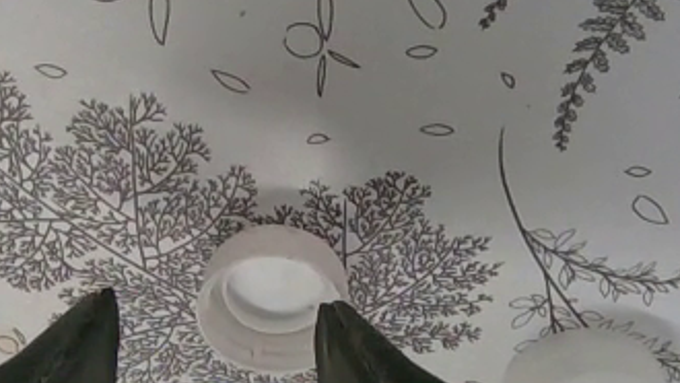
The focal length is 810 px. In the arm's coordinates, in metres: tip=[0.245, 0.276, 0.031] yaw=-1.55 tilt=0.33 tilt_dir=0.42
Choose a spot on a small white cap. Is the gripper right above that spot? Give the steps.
Small white cap: pixel (268, 283)
Going straight down, the gripper lands at: (225, 267)
Gap right in the picture: about 0.009 m
Gap up in the picture: about -0.006 m
Picture right, in the arm's axes = (cos(yaw), sin(yaw)) = (cos(-1.55), sin(-1.55)) = (0.021, -1.000)
Picture up, in the arm's axes = (-sin(yaw), cos(yaw)) = (1.000, 0.021)
Move = gap right * picture right + gap up * picture up = 0.009 * (0.021, -1.000) + (-0.006) * (1.000, 0.021) = (-0.006, -0.009) m
New position = tip + move = (0.245, 0.276) + (-0.006, -0.009) = (0.239, 0.267) m
Distance to move = sqrt((-0.006)^2 + (-0.009)^2) = 0.011 m
Lined up (within 0.02 m)? 0.011 < 0.02, so yes
